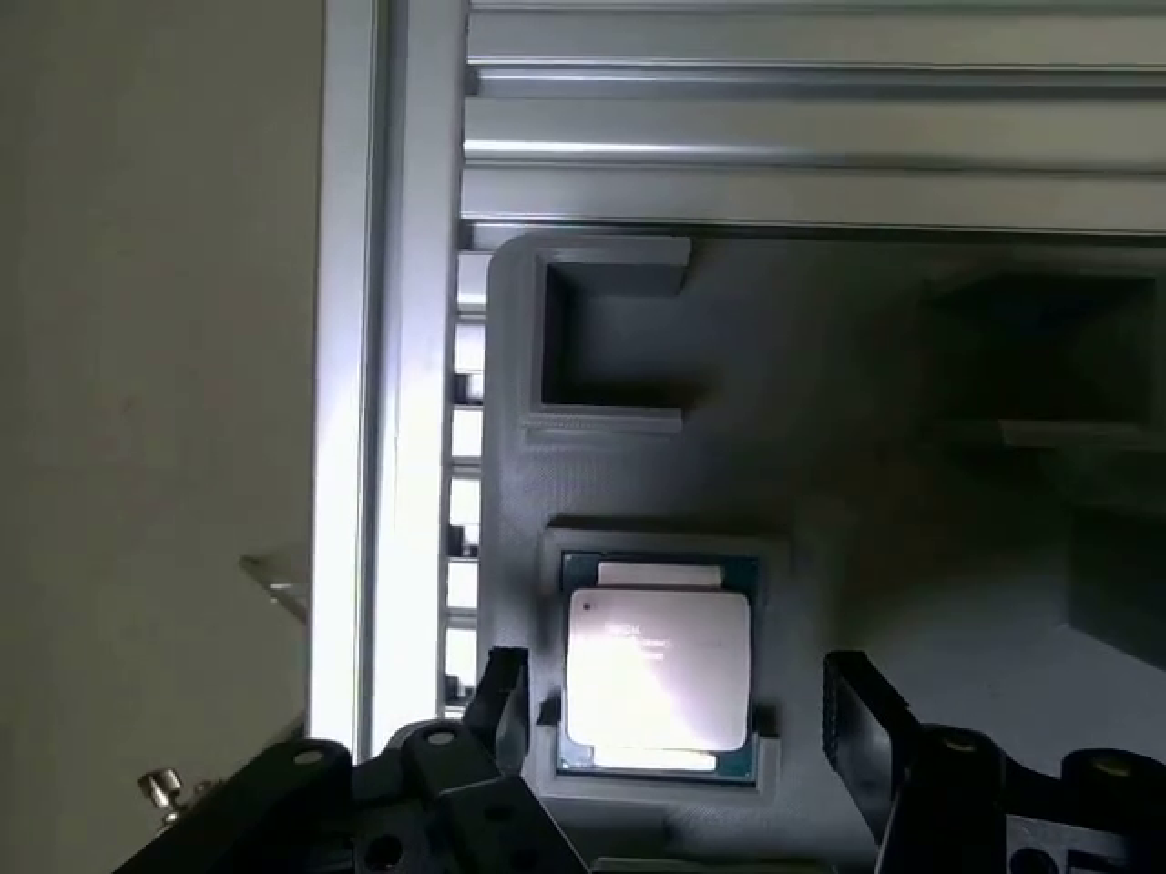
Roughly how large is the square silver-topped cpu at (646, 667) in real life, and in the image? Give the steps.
Physical size ≈ 4.1 cm
Edge pixels: (566, 664), (748, 671)
Apparent size = √((748 − 566)² + (671 − 664)²) = 182 px
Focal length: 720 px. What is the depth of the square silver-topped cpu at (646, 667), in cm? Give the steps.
Distance = focal length × physical size / apparent size = 720 × 4.1 / 182 = 16.2 cm
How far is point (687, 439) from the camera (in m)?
0.173
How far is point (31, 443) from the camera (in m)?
1.065
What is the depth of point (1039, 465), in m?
0.168
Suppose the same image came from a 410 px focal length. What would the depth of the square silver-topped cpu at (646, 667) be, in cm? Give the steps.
Distance = focal length × physical size / apparent size = 410 × 4.1 / 182 = 9.2 cm
